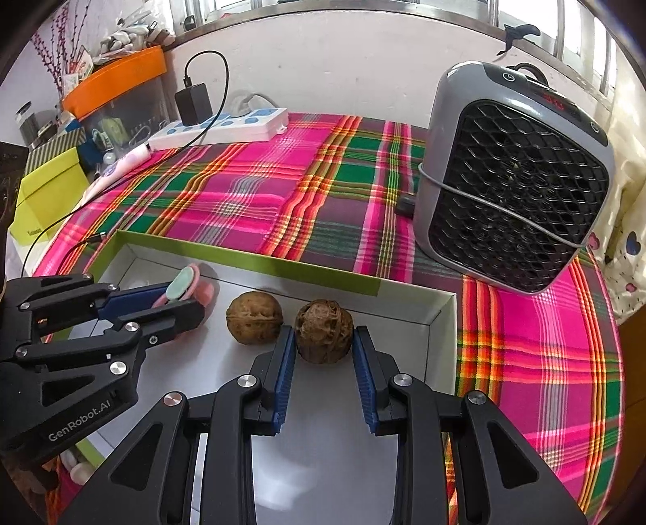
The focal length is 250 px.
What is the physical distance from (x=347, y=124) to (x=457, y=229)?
0.896 ft

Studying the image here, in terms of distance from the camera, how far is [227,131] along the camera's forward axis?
0.932 feet

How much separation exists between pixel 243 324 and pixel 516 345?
0.542 ft

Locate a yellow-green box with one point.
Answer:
(49, 194)

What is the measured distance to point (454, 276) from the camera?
0.15 meters

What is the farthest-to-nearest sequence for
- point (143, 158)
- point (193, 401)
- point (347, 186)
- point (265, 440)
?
point (143, 158) > point (347, 186) > point (265, 440) > point (193, 401)

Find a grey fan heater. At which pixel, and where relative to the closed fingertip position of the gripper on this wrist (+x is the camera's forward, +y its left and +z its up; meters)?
(513, 182), offset (-0.042, -0.091, 0.079)

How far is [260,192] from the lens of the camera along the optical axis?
21.4 cm

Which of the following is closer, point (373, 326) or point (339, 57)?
point (373, 326)

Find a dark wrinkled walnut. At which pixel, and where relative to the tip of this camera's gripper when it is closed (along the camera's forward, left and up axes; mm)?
(323, 337), offset (-23, 0, 7)

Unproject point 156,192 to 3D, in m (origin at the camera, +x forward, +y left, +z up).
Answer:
(0.239, 0.198, 0.093)

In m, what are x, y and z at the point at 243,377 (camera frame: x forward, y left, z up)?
(0.080, 0.028, -0.038)

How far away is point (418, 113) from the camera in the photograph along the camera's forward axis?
1.142 ft

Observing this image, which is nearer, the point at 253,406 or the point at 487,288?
the point at 253,406

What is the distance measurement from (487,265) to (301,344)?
116 millimetres

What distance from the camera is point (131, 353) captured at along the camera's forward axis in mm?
79

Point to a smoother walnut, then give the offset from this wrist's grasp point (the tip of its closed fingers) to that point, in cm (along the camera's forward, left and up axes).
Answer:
(253,318), offset (-1.3, 3.4, 1.3)

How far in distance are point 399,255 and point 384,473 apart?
0.437 ft

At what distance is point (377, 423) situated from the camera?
0.211 feet

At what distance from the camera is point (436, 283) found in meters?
0.15

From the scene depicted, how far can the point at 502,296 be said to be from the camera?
139mm
